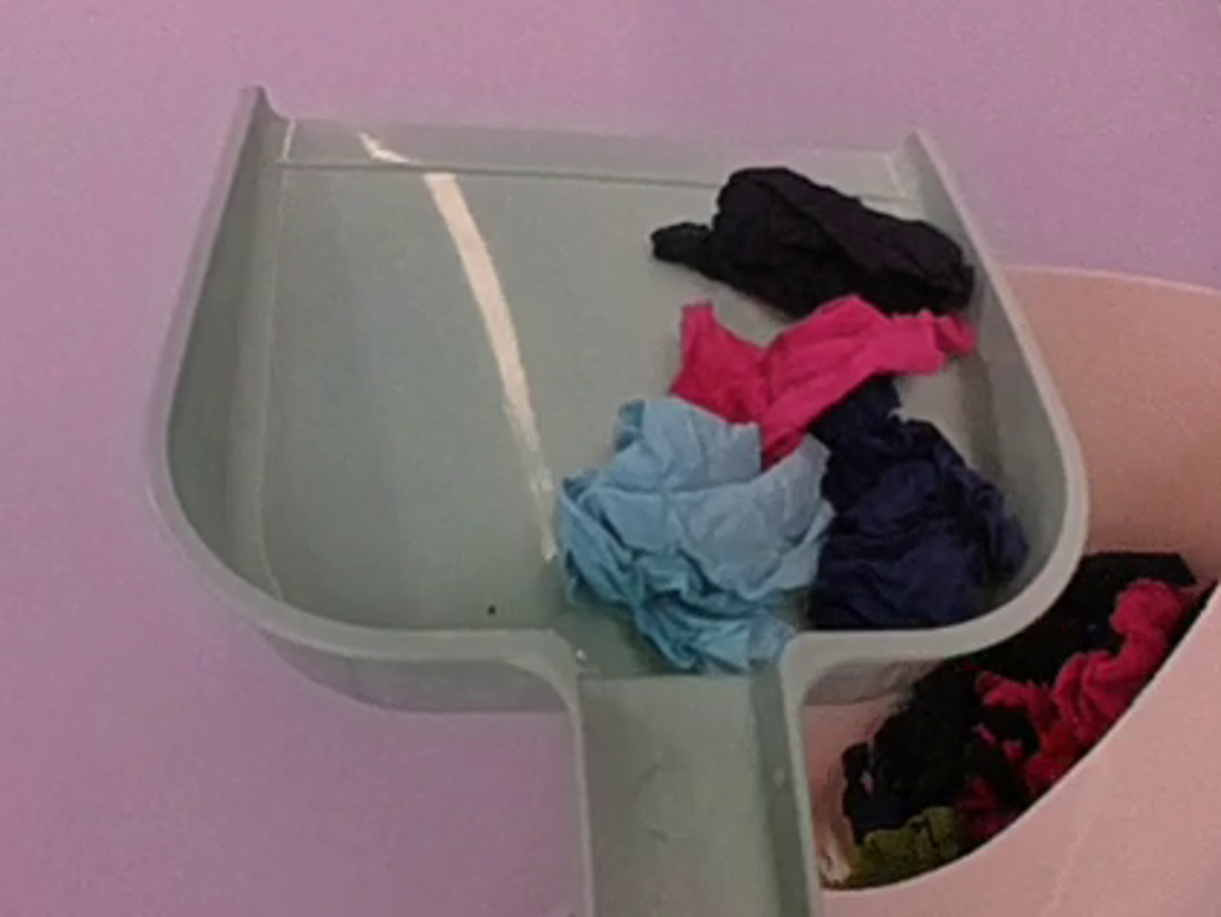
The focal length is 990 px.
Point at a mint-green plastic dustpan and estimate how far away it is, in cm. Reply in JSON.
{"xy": [420, 316], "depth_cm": 16.8}
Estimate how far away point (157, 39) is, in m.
0.372
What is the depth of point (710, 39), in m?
0.438
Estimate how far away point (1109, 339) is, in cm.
28.4
